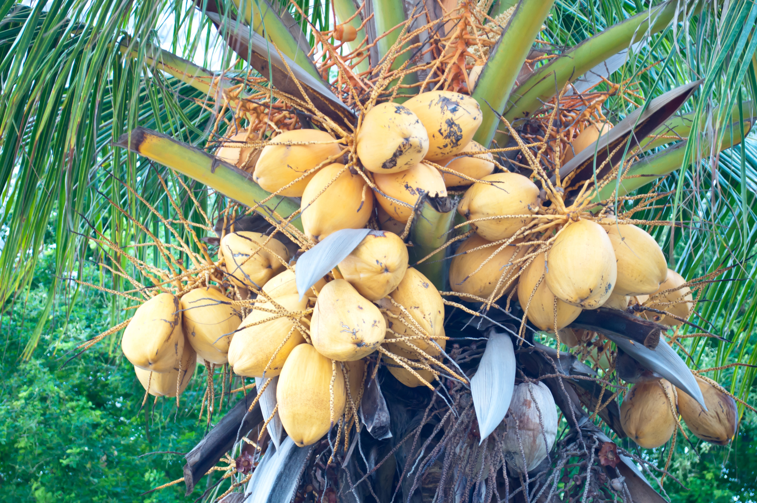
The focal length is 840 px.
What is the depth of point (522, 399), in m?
1.95
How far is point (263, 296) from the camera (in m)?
1.89
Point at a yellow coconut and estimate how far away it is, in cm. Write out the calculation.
Pixel: (309, 395)
Edges: (309, 344), (309, 445)
Apparent span = 445 − 344 = 101 px
True span ≈ 21.5 cm
Distance = focal length × true span / apparent span = 840 × 21.5 / 101 = 178.8 cm
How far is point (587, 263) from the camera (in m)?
1.80
